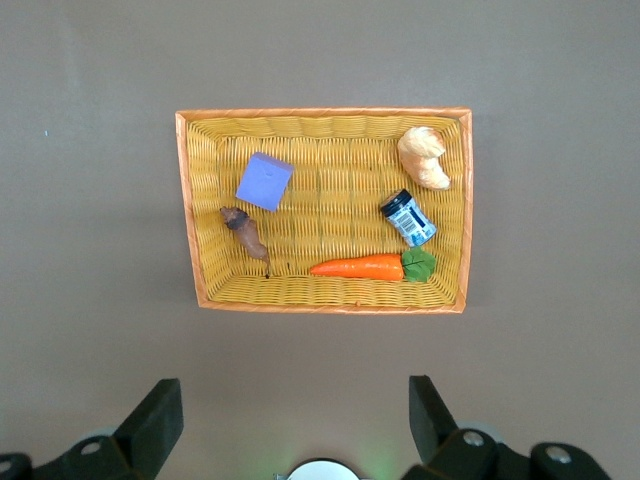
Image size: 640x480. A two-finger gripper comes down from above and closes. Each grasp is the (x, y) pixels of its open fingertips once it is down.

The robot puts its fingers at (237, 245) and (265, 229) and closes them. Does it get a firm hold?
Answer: Yes

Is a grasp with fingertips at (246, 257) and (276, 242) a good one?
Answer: Yes

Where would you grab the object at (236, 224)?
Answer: [[235, 243], [265, 229]]

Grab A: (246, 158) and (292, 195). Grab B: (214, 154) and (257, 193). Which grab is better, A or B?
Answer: A

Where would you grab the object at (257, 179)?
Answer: [[242, 169], [293, 192]]

